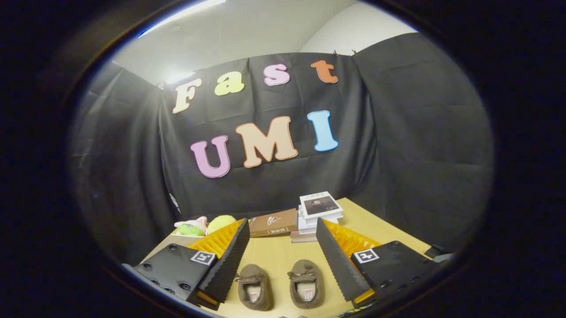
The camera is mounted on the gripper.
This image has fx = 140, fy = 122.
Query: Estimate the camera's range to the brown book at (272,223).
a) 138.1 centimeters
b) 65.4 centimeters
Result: b) 65.4 centimeters
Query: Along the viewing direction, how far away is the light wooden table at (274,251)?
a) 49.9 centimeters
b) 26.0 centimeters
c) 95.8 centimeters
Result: a) 49.9 centimeters
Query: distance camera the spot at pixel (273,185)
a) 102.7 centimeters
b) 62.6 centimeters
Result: a) 102.7 centimeters
